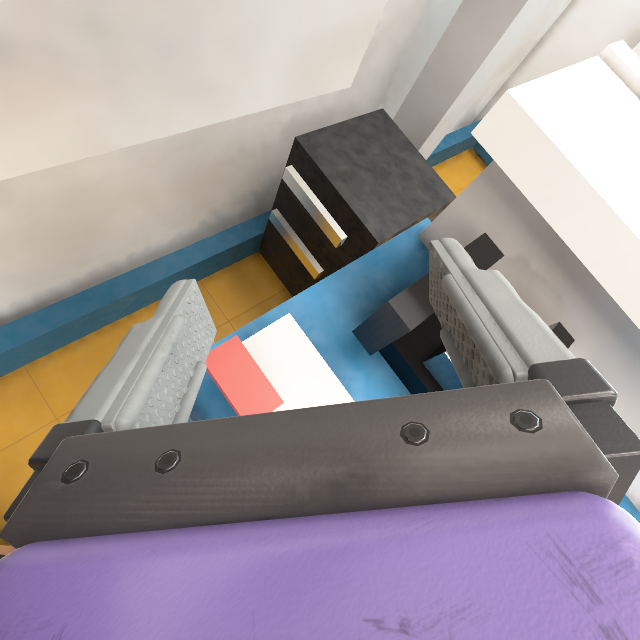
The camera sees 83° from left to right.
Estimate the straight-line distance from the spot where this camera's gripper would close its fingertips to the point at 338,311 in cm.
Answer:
37.9

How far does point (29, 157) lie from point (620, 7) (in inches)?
88.73

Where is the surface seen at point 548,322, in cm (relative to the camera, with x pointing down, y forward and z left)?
(0.4, 53.5, -33.8)

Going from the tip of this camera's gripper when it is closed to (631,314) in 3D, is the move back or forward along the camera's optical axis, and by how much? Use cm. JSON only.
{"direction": "forward", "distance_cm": 13.3}

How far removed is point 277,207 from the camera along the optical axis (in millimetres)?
1183

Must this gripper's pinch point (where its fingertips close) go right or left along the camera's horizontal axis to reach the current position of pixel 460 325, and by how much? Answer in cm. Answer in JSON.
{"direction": "right", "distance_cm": 4.6}

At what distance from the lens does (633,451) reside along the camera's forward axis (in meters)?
0.062

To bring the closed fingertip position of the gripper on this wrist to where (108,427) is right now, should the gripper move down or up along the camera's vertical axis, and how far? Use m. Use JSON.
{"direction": "down", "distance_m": 0.039}

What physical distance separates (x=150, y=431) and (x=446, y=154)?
2.242 metres

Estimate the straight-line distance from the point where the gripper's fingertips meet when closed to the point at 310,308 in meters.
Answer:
0.365

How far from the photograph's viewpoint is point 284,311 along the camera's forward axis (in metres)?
0.503

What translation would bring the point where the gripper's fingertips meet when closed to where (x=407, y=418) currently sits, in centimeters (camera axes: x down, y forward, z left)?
(3.0, -9.0, -1.7)

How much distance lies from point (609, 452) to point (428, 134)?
4.207ft

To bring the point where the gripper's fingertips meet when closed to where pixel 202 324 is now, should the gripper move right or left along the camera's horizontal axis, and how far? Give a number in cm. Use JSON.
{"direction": "left", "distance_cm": 4.6}

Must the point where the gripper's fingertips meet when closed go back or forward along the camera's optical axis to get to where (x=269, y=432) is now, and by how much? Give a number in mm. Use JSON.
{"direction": "back", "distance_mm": 88}

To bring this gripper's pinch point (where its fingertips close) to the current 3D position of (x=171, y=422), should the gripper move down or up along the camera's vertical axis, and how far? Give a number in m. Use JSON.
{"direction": "down", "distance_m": 0.046}

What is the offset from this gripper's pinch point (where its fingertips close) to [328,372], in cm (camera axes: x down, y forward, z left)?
(7.4, 26.5, -1.2)

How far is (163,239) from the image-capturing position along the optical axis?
46.83 inches

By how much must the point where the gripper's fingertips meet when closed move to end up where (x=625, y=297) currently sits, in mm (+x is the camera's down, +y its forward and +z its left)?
(-5, 130, -241)

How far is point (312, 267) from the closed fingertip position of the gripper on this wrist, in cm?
92.8
